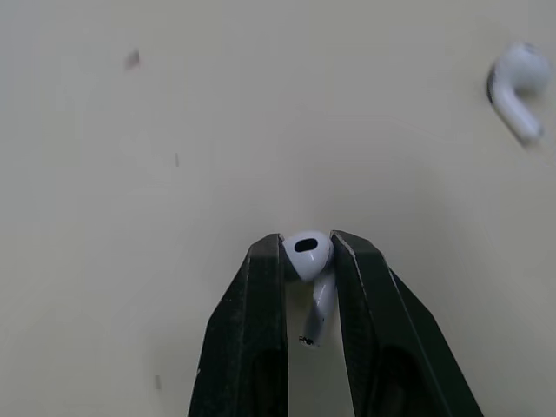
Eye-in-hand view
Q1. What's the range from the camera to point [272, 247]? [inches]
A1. 3.3 in from the camera.

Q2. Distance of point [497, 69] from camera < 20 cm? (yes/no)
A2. Yes.

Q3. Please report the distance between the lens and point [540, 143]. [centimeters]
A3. Maybe 12.5 cm.

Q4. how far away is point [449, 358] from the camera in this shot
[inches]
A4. That's 2.4 in.

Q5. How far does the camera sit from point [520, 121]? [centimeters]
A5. Its depth is about 12.6 cm.

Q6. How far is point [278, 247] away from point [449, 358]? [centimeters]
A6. Estimated: 4.3 cm.

